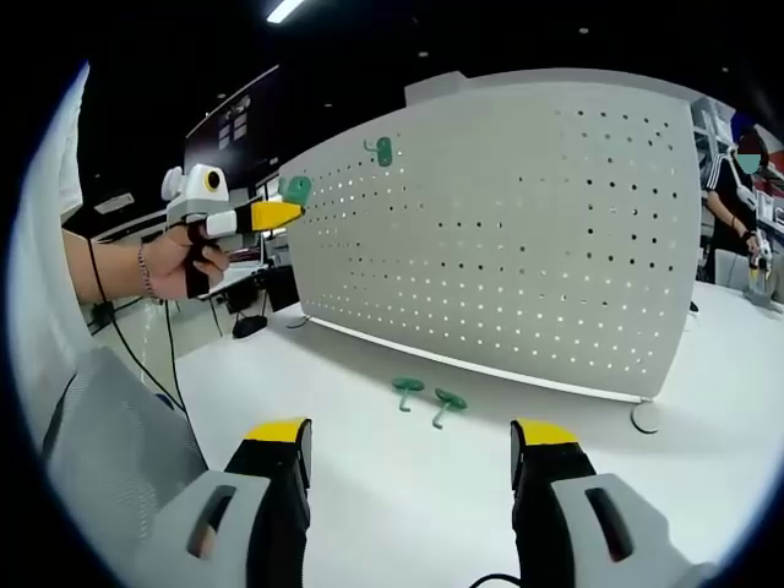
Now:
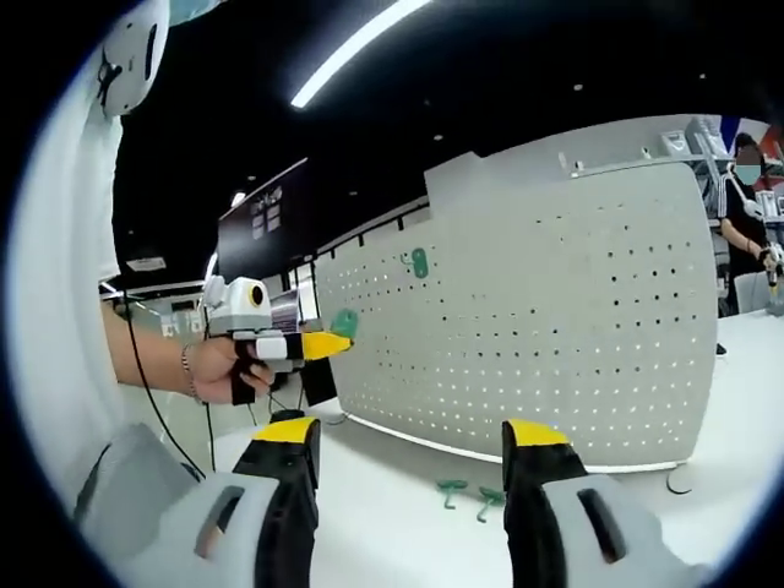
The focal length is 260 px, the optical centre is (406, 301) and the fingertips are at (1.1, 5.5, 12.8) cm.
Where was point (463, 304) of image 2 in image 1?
[427, 204]
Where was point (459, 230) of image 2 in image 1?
[428, 120]
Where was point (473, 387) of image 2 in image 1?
[433, 291]
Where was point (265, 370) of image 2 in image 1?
[216, 252]
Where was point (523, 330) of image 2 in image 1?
[489, 243]
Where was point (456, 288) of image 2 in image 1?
[420, 180]
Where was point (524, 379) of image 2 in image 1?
[487, 292]
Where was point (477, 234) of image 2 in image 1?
[446, 124]
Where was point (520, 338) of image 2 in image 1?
[484, 251]
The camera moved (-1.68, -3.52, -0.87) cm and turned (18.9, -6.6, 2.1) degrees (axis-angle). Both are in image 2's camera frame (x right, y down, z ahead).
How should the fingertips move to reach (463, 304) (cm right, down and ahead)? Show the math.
In image 1: (427, 204)
Lens distortion: too large to triangulate
Depth ~ 34.4 cm
Right of the camera = (x - centre x) * depth / focal length = (463 - 406) * 34.4 / 260 = 7.5 cm
Down from the camera = (y - centre y) * depth / focal length = (304 - 301) * 34.4 / 260 = 0.4 cm
From the fingertips = (right, down, depth) - fingertips = (7.5, 0.4, 34.4) - (1.1, 5.5, 12.8) = (6.4, -5.1, 21.6) cm
Would the fingertips close on that exact spot? no
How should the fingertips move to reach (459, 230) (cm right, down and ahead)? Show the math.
In image 1: (428, 120)
Lens distortion: too large to triangulate
Depth ~ 33.3 cm
Right of the camera ~ 7.1 cm
Down from the camera ~ -9.4 cm
From the fingertips = (right, down, depth) - fingertips = (7.1, -9.4, 33.3) - (1.1, 5.5, 12.8) = (6.0, -14.9, 20.5) cm
Would the fingertips close on that exact spot? no
